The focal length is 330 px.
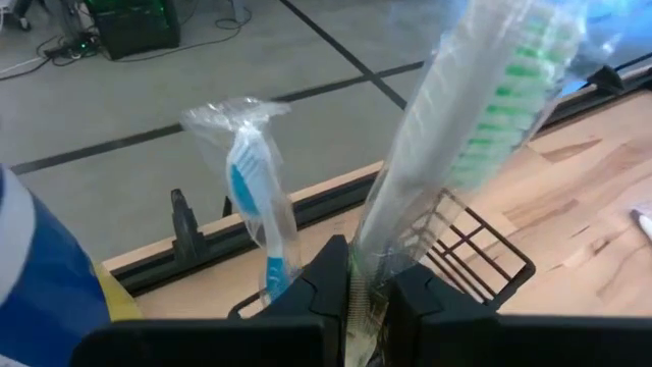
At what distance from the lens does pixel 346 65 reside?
90.10 inches

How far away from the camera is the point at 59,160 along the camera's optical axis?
5.347ft

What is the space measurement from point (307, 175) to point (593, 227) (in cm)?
130.5

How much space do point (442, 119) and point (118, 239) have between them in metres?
1.56

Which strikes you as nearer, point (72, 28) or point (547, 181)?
point (547, 181)

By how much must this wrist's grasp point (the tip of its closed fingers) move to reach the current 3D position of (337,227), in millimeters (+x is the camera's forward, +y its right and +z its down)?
(206, -1, 20)

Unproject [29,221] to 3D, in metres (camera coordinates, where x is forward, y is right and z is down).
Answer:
(0.113, -0.103, 0.012)

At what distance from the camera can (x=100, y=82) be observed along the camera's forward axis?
2.11 meters

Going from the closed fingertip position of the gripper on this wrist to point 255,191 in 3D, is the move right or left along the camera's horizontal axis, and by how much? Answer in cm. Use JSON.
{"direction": "left", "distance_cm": 3.3}

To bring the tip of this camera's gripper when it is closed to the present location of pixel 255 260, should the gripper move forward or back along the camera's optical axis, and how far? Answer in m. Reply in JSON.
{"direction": "forward", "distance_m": 0.176}

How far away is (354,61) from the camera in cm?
232.7

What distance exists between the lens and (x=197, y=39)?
250.2 cm

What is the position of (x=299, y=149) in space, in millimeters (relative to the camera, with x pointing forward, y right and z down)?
(1698, -149, -191)

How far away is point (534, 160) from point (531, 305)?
0.19 metres

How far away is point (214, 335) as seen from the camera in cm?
3.4

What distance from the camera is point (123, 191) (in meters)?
1.51

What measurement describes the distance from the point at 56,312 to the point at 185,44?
276.0cm

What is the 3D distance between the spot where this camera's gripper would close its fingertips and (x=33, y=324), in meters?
0.11

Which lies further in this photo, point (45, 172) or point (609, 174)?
point (45, 172)

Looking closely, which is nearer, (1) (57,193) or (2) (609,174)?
(2) (609,174)

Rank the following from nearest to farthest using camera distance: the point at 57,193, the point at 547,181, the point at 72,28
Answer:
the point at 547,181 < the point at 57,193 < the point at 72,28

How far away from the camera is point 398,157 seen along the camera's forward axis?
7.4 cm

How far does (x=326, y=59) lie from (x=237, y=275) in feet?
7.49

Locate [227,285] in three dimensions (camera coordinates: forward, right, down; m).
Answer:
(0.270, -0.082, 0.082)

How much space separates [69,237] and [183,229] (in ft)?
0.41

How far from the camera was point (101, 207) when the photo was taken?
1.44 metres

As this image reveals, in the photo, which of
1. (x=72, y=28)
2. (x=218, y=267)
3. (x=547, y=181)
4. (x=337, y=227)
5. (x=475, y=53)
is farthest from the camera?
(x=72, y=28)
